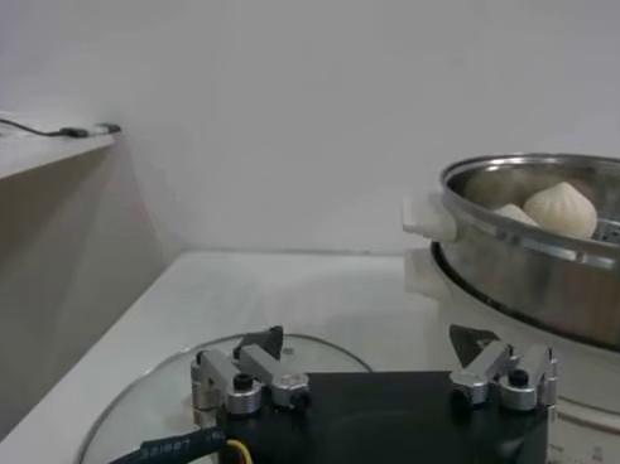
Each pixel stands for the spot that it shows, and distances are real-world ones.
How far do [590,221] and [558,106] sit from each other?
273 mm

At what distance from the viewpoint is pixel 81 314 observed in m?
0.861

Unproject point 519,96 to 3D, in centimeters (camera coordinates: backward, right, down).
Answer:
(-60.1, 31.8, -20.5)

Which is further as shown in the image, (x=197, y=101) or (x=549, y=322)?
(x=197, y=101)

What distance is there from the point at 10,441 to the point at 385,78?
2.018 feet

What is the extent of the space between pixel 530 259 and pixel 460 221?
0.072 meters

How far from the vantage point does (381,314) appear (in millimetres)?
560

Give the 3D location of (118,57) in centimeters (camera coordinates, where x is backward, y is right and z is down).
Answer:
(-66.6, -29.4, -26.9)

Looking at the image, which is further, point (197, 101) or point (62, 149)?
point (197, 101)

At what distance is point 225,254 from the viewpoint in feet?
2.459

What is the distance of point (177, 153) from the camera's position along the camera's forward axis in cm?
71.2

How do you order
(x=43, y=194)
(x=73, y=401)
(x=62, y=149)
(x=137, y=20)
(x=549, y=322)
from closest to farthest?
1. (x=549, y=322)
2. (x=73, y=401)
3. (x=62, y=149)
4. (x=137, y=20)
5. (x=43, y=194)

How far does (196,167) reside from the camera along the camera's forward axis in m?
0.716

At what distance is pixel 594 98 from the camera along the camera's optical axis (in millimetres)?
585

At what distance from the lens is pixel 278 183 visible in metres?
0.709

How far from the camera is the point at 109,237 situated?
0.787 m

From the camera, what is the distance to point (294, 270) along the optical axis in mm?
685

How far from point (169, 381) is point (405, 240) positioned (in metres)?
0.436

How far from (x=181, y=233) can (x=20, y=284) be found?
353mm

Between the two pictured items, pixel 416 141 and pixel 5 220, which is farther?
pixel 5 220

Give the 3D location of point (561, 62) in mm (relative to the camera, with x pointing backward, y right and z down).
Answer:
(-574, 368, -248)

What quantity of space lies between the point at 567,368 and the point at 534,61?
0.484 metres

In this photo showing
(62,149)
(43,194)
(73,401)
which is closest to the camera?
(73,401)
